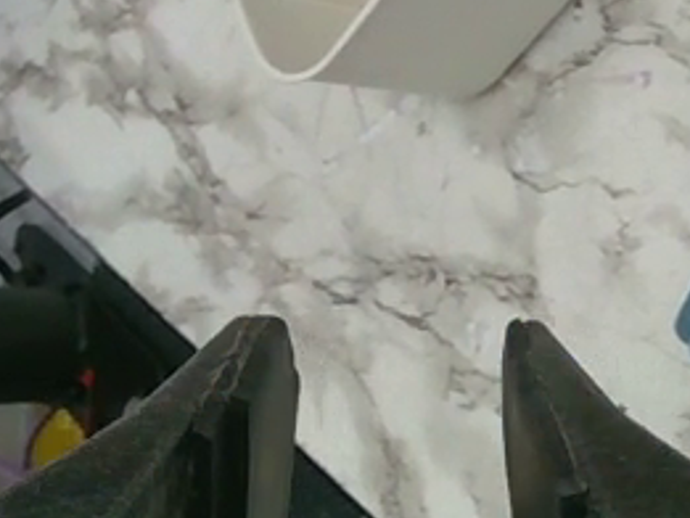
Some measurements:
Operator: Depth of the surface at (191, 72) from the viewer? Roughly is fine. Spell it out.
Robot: fifty-seven centimetres
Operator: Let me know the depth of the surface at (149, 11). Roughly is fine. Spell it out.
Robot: sixty-one centimetres
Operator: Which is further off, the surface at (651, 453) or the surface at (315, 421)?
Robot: the surface at (315, 421)
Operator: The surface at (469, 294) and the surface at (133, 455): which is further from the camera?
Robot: the surface at (469, 294)
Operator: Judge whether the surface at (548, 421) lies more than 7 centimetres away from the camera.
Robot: yes
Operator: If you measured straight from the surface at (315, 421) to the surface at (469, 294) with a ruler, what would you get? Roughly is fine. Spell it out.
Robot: eleven centimetres
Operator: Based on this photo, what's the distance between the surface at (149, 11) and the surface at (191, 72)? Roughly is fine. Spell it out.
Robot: six centimetres
